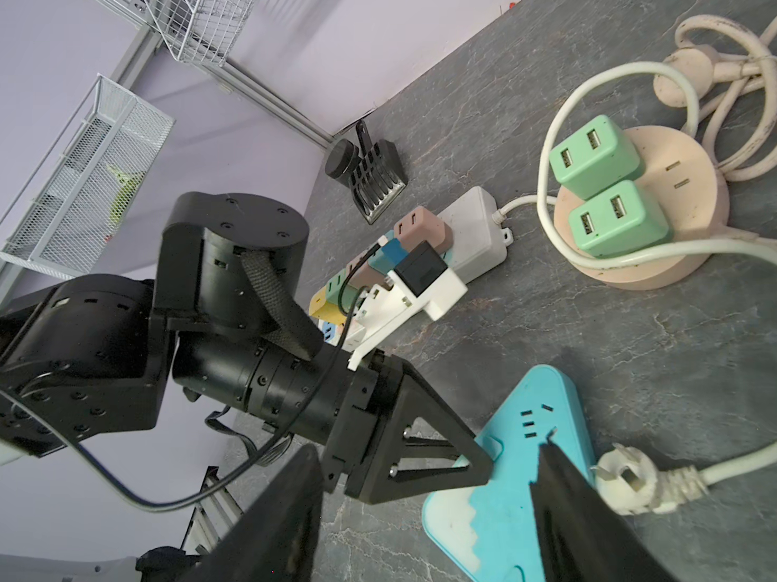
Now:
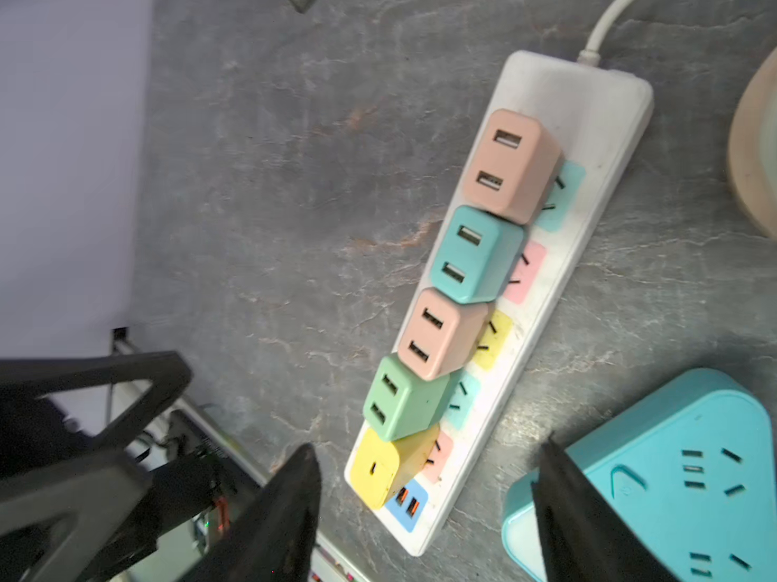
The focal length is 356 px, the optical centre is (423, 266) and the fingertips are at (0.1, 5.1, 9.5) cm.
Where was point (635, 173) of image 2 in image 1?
[533, 265]
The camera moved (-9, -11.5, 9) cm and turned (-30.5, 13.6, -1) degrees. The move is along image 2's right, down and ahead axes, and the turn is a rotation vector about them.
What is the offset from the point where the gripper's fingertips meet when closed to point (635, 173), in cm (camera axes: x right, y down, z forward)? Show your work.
Same point in image 1: (533, 265)
Lens distortion: small
Without the rotation = (533, 265) rotated by (30.5, -13.6, 1) degrees = (455, 61)
Parallax in x = 455 - 635 = -180 px
Pixels from centre = 455 - 423 = 32 px
Depth = (focal length × move right - pixels from centre × move ahead) / parallax = (356 × (-9) - 32 × 9) / (-180) = (-3204 - 288) / (-180) = -3492 / (-180) = 19.4 cm
Right of the camera ≈ 11.5 cm
Down from the camera ≈ -4.7 cm
Offset = (right, down, depth) - fingertips = (11.5, -4.7, 19.4) - (0.1, 5.1, 9.5) = (11.4, -9.8, 9.9) cm
Between the fingers? no
